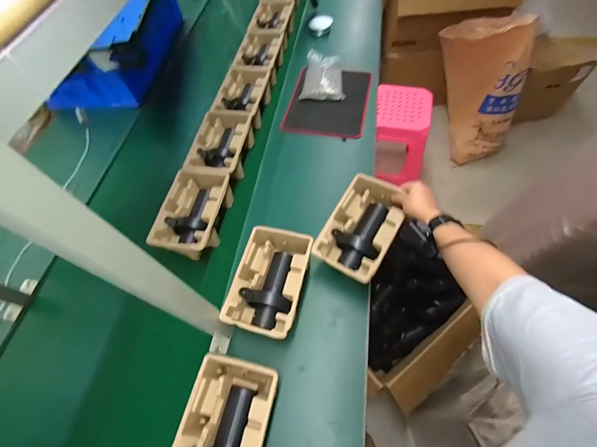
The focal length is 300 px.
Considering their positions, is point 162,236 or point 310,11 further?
point 310,11

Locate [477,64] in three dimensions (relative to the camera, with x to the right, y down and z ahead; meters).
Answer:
(0.847, -0.755, 1.403)

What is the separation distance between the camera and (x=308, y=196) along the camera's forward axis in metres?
0.952

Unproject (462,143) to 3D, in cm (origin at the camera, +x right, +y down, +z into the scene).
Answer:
(91.7, -44.7, 166.2)

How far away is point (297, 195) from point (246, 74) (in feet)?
1.435

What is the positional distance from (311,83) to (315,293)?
0.706m

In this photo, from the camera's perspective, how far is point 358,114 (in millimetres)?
1054

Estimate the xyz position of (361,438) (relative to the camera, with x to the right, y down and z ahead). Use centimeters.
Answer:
(11.8, 40.2, 55.5)

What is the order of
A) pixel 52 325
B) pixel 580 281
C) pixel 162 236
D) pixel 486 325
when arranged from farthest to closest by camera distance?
pixel 580 281
pixel 52 325
pixel 162 236
pixel 486 325

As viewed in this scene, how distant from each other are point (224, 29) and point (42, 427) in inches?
72.81

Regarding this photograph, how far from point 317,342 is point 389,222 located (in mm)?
306

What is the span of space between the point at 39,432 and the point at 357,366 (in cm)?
80.9

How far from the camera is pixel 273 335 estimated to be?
1.878 ft

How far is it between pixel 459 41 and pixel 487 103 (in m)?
0.339

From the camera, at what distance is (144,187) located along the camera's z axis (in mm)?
1076

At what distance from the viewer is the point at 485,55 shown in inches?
52.92

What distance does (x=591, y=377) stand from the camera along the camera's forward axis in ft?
0.688

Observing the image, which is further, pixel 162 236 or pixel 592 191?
pixel 592 191

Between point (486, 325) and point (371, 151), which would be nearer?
point (486, 325)

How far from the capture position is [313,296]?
68.6cm

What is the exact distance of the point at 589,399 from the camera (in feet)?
0.666

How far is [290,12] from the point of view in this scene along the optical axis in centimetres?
112.2

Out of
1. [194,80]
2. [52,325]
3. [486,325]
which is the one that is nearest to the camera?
[486,325]
